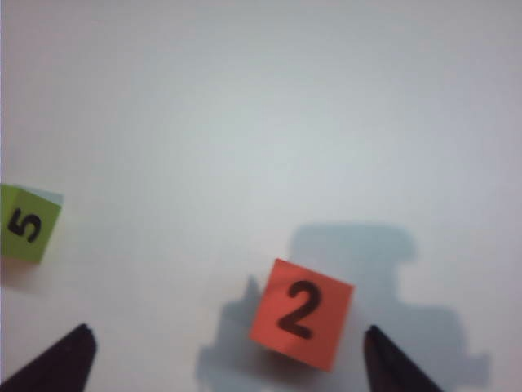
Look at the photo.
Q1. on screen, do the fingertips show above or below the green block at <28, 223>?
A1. below

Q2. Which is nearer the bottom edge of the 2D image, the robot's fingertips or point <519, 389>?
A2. point <519, 389>

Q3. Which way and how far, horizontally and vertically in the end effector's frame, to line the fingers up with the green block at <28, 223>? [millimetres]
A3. 179 millimetres to the left, 89 millimetres down

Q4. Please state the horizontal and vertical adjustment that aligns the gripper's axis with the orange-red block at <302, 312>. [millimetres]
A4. 29 millimetres to the right, 91 millimetres down

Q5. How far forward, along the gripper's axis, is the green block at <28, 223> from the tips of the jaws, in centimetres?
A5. 17 centimetres

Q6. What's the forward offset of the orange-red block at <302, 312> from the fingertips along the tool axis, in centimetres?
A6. 9 centimetres

